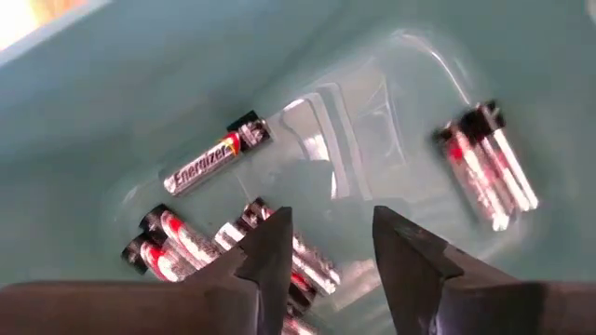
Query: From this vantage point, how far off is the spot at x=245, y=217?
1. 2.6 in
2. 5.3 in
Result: 2
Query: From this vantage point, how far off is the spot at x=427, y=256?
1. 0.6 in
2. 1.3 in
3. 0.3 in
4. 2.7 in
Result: 4
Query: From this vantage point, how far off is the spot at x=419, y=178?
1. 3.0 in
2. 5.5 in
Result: 2
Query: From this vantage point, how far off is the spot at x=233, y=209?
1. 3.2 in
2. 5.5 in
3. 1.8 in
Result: 2
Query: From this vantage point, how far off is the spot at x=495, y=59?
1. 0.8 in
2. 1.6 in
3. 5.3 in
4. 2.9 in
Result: 3
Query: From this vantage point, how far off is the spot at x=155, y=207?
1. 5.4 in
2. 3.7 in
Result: 1
